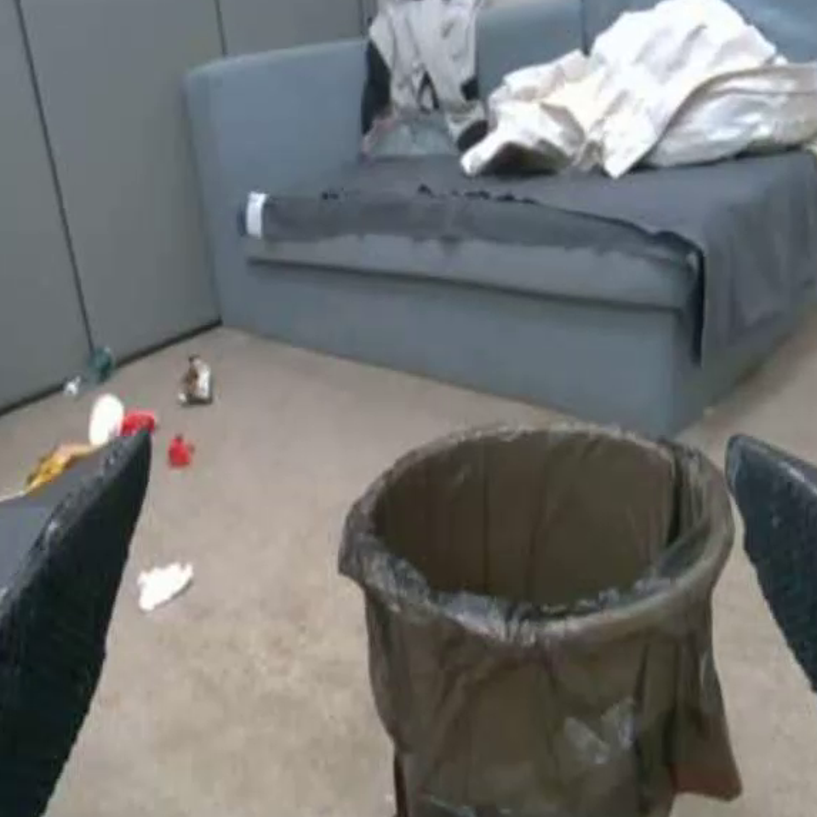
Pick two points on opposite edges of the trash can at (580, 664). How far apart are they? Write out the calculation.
True span ≈ 22.1 cm
Edges: (369, 671), (713, 661)
Span in the image = sqrt((713 - 369)^2 + (671 - 661)^2) = 344 px
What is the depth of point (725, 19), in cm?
123.9
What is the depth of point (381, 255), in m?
1.496
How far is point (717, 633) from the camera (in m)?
0.783
